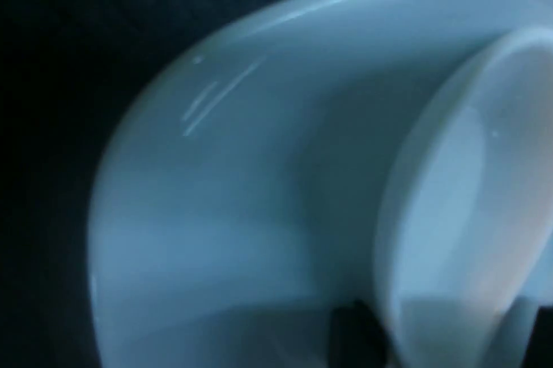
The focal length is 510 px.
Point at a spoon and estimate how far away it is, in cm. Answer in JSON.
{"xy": [476, 191], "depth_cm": 13.1}
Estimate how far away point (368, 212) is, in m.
0.127
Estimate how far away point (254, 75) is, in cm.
11.2
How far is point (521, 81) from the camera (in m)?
0.122
